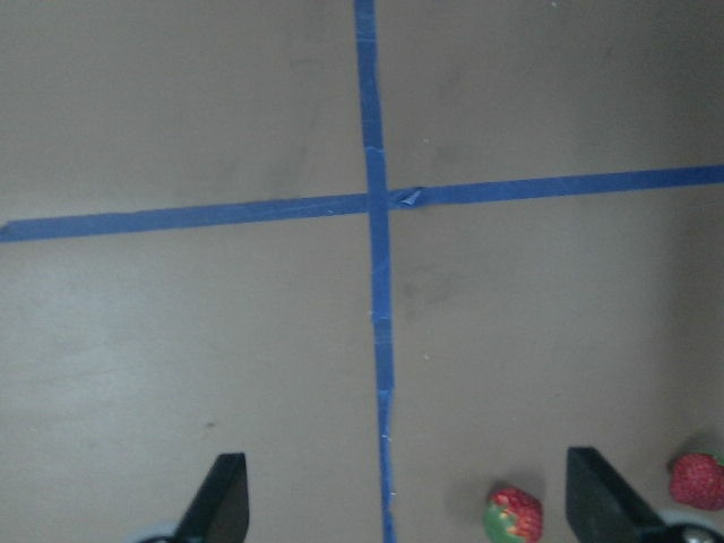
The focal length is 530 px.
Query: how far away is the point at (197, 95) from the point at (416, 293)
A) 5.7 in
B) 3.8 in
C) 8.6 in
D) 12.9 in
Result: A
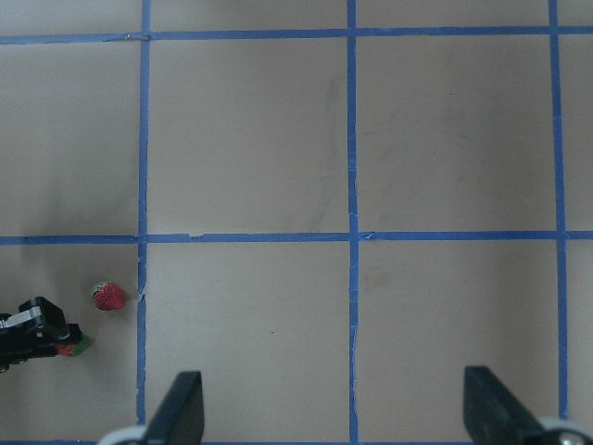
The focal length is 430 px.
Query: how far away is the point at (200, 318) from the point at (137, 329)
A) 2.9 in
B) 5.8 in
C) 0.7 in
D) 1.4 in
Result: A
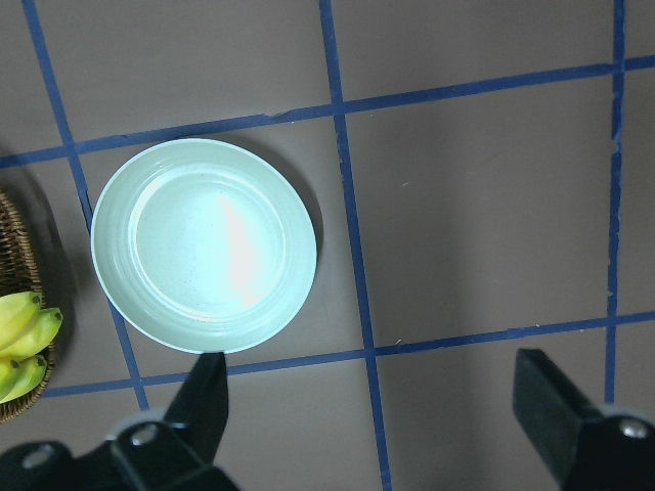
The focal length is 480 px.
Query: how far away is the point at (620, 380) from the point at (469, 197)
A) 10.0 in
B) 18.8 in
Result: A
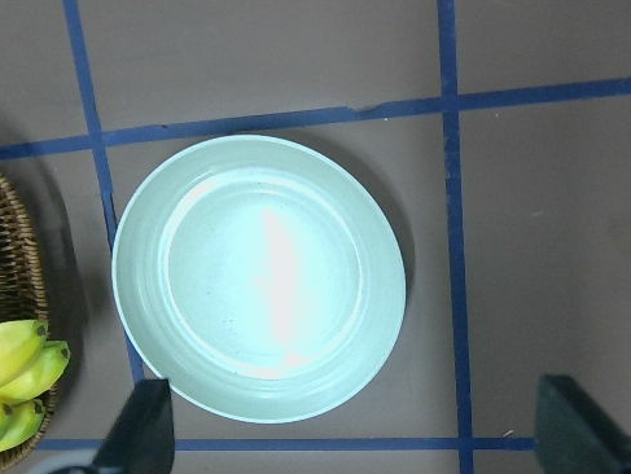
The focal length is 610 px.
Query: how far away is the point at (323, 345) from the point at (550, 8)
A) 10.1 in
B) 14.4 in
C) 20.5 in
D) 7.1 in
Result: A
